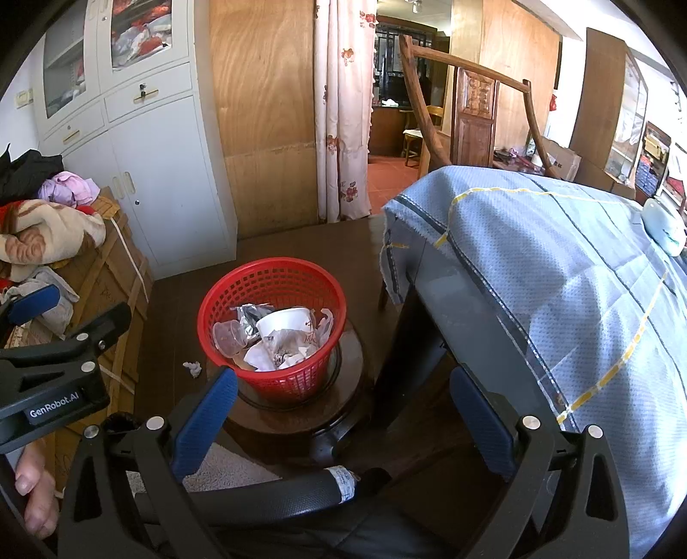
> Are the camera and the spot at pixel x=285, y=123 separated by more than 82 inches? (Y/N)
N.
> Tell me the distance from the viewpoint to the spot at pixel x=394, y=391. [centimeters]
47.8 centimeters.
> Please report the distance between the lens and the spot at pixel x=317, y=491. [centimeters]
17.5 centimeters.
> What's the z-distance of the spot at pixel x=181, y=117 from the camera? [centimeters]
68.5 centimeters.
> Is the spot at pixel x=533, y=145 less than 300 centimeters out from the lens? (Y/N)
Y.
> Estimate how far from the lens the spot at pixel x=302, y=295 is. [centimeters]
43.7 centimeters.
